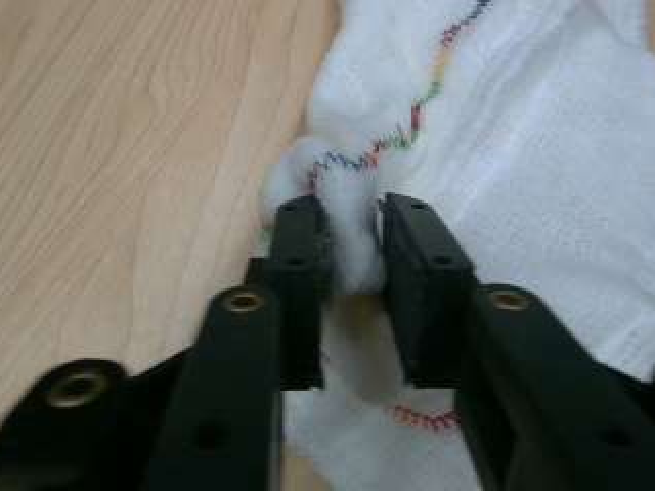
the cloth at x=502, y=154 depth (inches) ... 4.9
closer one (the point at x=27, y=95, the point at x=363, y=283) ... point at x=363, y=283
the point at x=320, y=99 vs the point at x=340, y=334 nearer ... point at x=340, y=334
Euclidean the point at x=27, y=95–the cloth at x=502, y=154 (inches) ... 7.1
the point at x=537, y=127 z distance from camera (inches) ... 5.0
the point at x=596, y=297 camera range (inches) ... 4.4
camera-to-point at x=582, y=39 distance (inches) ... 5.5
